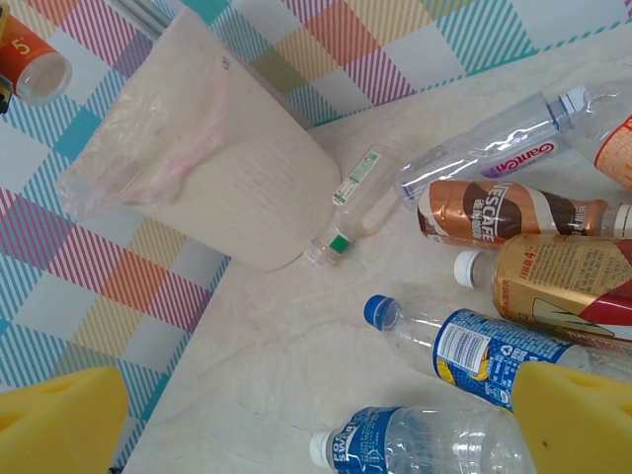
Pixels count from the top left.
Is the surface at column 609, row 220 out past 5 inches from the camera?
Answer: yes
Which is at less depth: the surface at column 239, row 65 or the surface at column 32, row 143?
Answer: the surface at column 239, row 65
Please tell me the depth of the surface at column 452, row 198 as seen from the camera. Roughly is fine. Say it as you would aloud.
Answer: thirteen inches
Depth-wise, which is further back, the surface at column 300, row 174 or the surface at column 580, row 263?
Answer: the surface at column 300, row 174
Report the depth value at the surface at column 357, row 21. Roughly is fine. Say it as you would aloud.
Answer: twenty-one inches
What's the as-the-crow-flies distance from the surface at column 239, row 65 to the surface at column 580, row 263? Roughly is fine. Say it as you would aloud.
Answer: seventeen inches
